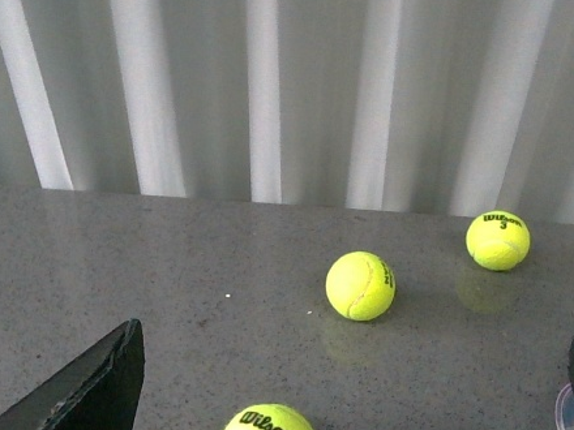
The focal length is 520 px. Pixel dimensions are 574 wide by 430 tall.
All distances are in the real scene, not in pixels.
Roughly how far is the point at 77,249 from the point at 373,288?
348mm

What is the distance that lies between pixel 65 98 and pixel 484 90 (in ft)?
1.685

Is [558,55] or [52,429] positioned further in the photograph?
[558,55]

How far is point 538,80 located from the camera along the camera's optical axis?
0.596 meters

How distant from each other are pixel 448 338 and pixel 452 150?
10.82 inches

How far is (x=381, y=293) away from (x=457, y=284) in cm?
12.8

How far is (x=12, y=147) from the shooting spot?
2.418ft

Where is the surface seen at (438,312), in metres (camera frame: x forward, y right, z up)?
(0.522, 0.155, -0.099)

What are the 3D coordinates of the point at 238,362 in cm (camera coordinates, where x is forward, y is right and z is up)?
(45.3, -4.3, -13.0)

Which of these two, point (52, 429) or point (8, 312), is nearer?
point (52, 429)

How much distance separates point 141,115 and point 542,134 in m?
0.502

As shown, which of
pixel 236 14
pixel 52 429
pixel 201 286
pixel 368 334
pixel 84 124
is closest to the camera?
pixel 52 429

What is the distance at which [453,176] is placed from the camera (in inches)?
26.94

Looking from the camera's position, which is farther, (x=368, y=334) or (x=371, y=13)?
(x=371, y=13)

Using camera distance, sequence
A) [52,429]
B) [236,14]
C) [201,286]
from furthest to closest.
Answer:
[236,14]
[201,286]
[52,429]

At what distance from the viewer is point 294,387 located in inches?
16.94

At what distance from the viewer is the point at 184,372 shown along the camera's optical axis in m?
0.443

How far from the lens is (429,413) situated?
16.07 inches

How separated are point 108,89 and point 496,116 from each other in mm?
484

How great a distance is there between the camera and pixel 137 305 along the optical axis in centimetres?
51.9

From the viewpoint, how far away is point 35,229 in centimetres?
64.3

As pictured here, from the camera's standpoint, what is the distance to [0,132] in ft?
2.388

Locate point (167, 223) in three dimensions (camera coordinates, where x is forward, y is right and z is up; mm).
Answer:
(665, -151, -11)
